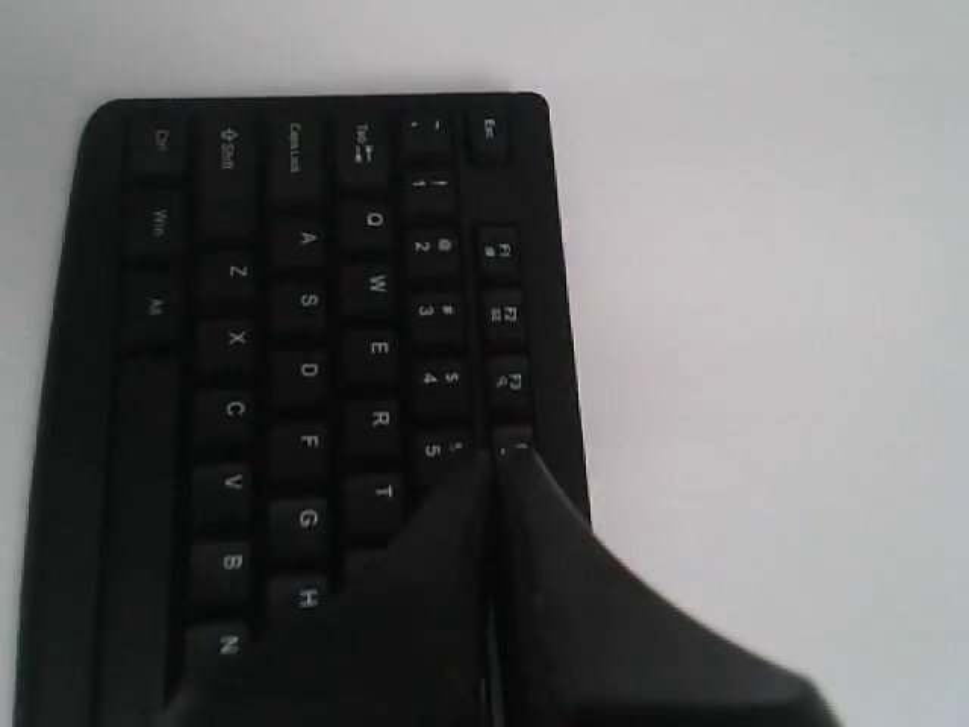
Q: left shift needed to align gripper with the keyboard at x=303, y=380? (Y/N)
A: Y
Q: What is the forward (approach-axis) distance from the jaw tips to the keyboard at x=303, y=380? (in cm) Number only.
A: 8.8
